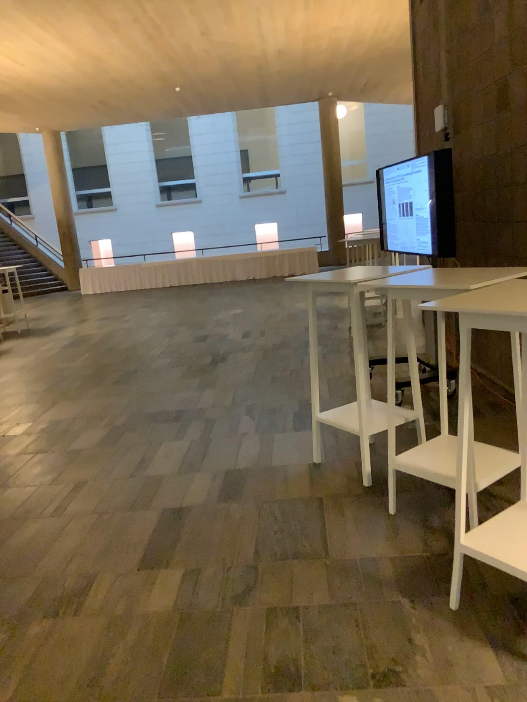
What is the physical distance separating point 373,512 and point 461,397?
961 millimetres

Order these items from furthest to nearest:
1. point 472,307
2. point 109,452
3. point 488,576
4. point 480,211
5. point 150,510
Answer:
point 480,211 → point 109,452 → point 150,510 → point 488,576 → point 472,307

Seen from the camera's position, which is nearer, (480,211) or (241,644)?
(241,644)

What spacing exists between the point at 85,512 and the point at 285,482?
1.15m

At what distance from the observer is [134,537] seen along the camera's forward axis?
2975 mm

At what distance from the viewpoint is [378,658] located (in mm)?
2008

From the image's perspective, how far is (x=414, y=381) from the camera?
291 cm

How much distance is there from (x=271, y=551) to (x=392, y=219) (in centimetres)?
321

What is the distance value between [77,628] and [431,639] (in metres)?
1.36

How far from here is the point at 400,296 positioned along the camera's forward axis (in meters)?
2.73

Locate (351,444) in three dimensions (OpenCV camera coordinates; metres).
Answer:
(0.58, 0.66, 3.80)

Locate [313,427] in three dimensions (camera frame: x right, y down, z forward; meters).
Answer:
(0.31, 0.51, 3.55)

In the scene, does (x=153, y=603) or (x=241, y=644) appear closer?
(x=241, y=644)

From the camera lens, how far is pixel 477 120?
4336mm

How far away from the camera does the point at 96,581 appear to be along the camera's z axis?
262 cm

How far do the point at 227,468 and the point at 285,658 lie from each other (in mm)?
1733

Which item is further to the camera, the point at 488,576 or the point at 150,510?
the point at 150,510

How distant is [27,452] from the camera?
4359 mm

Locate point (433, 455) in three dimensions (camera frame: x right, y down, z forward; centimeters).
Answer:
(85, 55, 289)

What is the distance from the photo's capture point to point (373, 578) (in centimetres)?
244

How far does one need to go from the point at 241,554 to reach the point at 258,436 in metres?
1.54

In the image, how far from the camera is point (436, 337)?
9.70ft

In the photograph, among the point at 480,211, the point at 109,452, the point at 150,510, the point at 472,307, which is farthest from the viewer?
the point at 480,211
